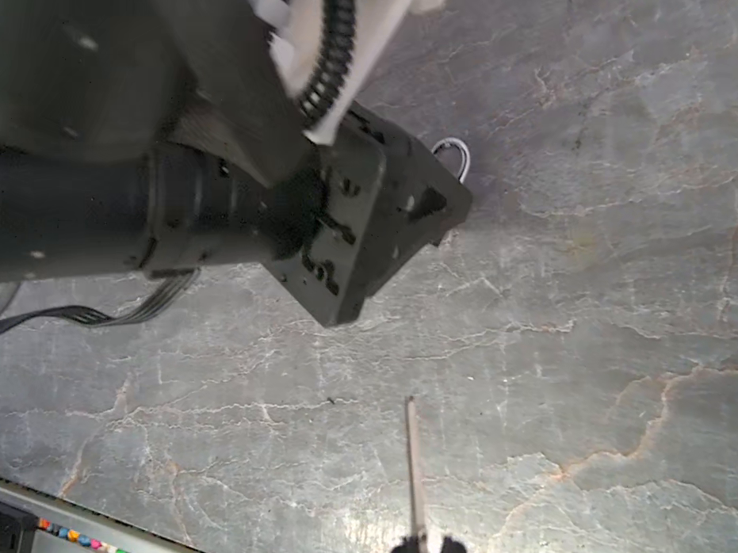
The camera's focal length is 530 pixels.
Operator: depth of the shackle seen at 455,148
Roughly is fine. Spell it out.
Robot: twelve inches
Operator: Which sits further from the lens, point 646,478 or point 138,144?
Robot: point 646,478
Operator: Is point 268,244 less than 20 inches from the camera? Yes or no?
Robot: yes
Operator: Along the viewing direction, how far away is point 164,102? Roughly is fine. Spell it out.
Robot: four inches
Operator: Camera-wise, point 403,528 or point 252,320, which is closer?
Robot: point 403,528
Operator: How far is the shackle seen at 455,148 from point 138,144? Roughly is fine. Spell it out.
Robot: nine inches
